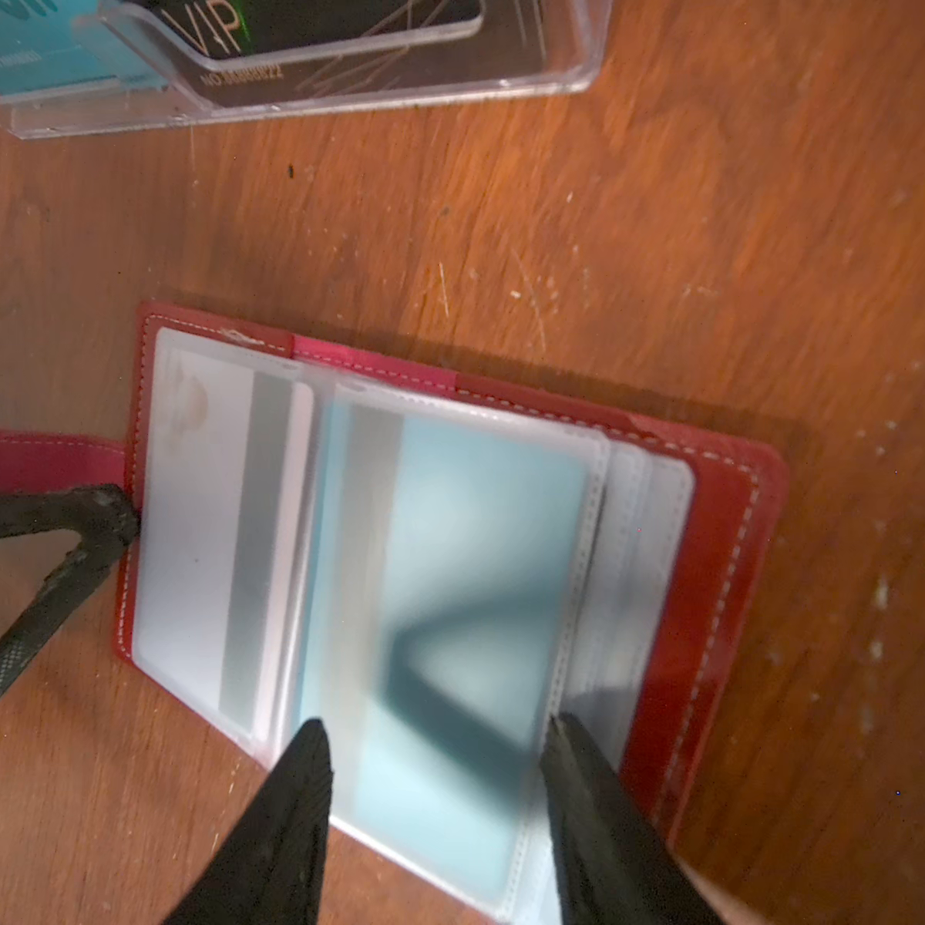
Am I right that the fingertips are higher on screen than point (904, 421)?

no

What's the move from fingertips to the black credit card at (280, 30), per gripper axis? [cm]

left by 3.0 centimetres, up by 11.1 centimetres, forward by 6.8 centimetres

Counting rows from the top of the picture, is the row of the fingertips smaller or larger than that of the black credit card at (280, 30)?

larger

